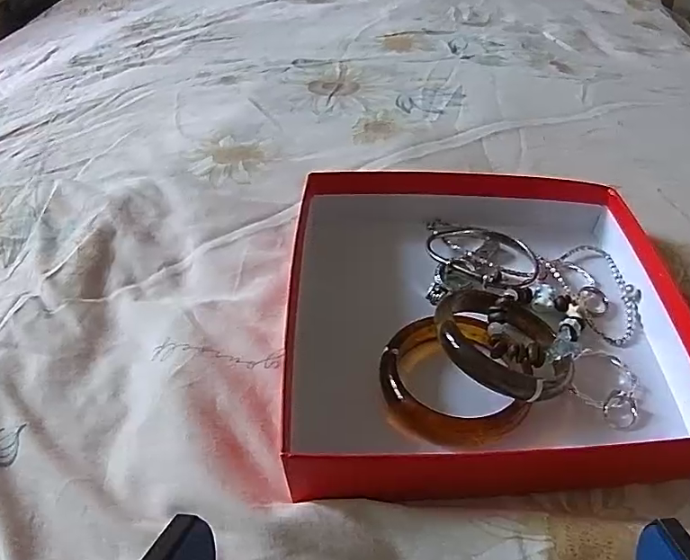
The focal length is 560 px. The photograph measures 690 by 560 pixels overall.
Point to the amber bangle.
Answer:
[453,390]

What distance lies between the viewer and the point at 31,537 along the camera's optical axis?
20.6 cm

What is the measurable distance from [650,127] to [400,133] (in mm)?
259

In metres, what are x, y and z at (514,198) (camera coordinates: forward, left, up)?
(0.347, -0.108, 0.055)

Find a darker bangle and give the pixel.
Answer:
[489,341]

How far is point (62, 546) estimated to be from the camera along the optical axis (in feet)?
0.665

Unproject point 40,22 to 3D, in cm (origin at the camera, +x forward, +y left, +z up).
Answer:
(118.6, 80.8, 69.7)

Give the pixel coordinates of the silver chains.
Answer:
[593, 287]

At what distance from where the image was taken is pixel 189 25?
0.818 meters

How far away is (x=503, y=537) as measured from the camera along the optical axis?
0.190 meters

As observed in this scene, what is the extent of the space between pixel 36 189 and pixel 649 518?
1.707 ft

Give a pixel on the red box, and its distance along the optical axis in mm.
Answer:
(503, 466), 196 mm

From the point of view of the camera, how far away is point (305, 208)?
328 mm

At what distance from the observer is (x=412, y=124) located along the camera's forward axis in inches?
18.57

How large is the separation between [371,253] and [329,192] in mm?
50

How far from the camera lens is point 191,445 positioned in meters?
0.238

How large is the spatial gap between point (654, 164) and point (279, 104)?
1.132 ft

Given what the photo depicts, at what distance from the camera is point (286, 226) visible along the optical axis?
14.81 inches

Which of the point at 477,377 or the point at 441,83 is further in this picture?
the point at 441,83

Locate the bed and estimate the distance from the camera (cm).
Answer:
(71, 188), 43.9 cm

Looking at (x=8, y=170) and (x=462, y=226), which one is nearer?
(x=462, y=226)

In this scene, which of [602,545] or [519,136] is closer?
[602,545]
